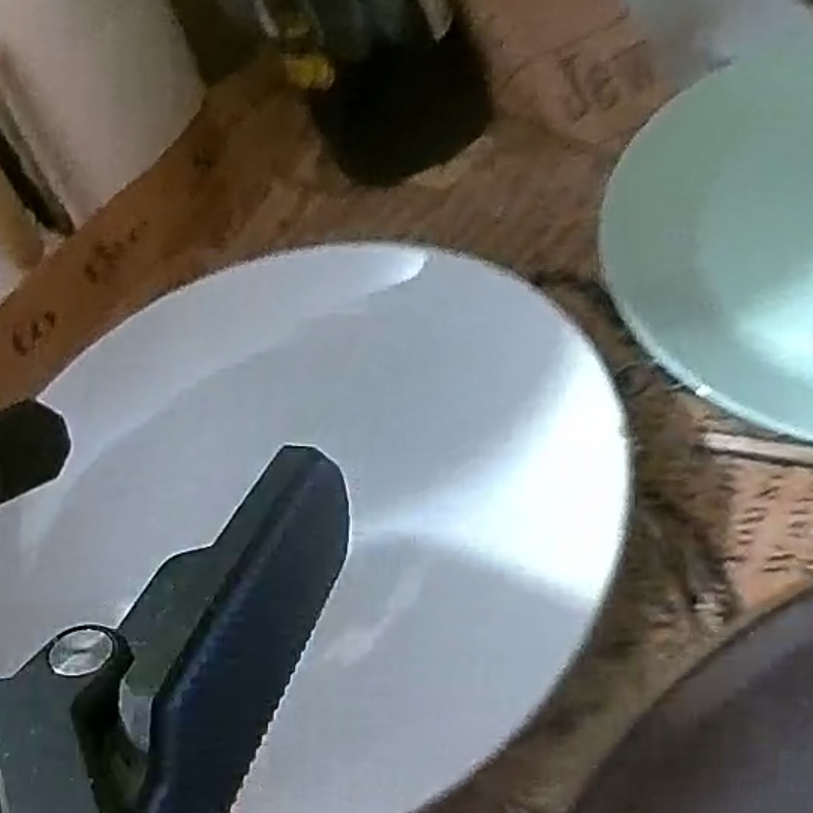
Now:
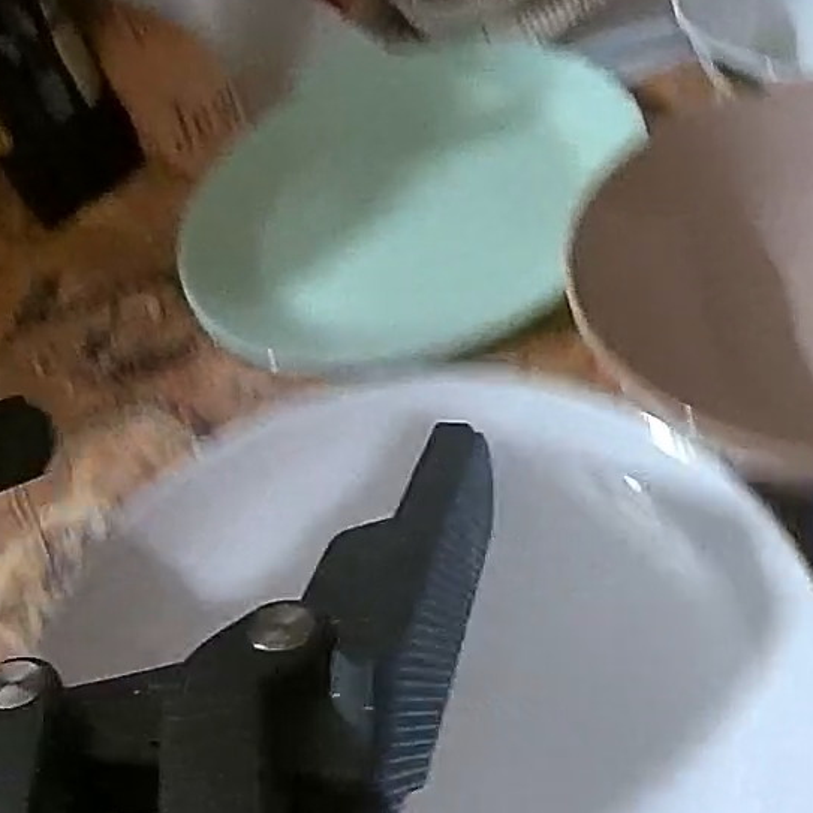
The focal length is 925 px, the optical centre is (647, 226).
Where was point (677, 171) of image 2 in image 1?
out of view
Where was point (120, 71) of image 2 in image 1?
[484, 6]
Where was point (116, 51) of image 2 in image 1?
out of view
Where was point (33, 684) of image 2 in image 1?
on the gripper
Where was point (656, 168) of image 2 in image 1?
out of view
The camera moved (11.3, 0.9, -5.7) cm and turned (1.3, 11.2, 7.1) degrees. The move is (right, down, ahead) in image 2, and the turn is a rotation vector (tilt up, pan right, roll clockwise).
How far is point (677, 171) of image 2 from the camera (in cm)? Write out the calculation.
In image 1: out of view, so can't triangulate
Estimated depth ≈ 27.1 cm
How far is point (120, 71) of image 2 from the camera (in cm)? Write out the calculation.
In image 1: (484, 6)
Lens distortion: too large to triangulate
Estimated depth ≈ 38.5 cm
